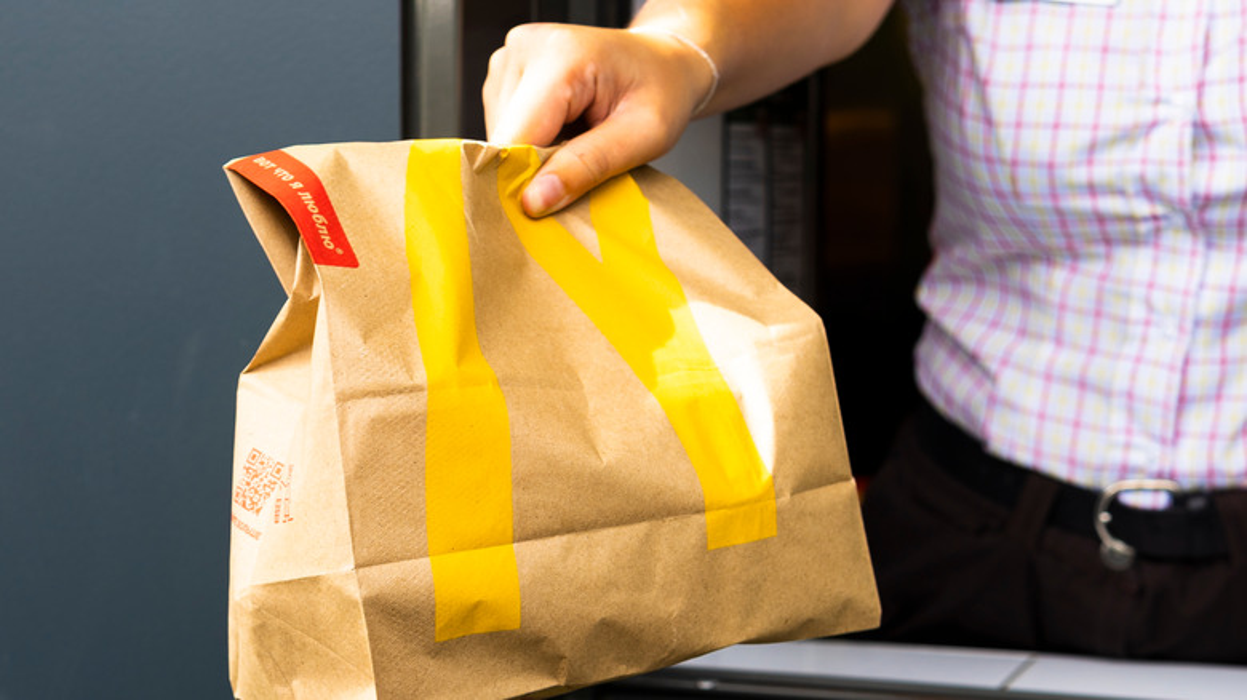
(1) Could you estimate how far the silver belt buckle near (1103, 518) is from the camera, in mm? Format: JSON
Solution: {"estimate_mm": 931}
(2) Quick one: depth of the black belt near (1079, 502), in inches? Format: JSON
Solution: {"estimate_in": 37}
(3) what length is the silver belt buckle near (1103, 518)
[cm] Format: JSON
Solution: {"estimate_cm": 5}
